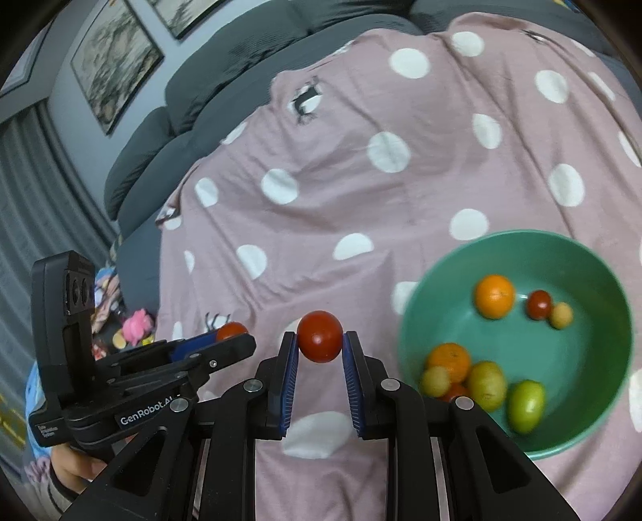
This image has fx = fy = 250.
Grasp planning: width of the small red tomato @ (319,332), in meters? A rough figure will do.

0.02 m

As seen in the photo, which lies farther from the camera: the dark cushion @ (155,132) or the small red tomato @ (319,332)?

the dark cushion

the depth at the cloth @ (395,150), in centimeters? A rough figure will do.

35 cm

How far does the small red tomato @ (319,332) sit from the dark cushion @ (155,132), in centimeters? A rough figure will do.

102 cm

